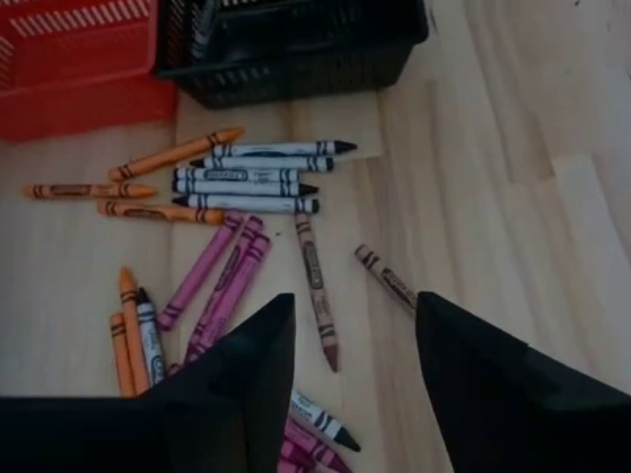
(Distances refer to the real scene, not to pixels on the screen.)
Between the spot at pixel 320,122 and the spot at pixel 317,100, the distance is 2 cm.
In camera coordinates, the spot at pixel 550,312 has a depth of 22 cm.
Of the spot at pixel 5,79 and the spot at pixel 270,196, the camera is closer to the spot at pixel 270,196.
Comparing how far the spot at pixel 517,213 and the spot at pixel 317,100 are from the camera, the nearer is the spot at pixel 517,213.
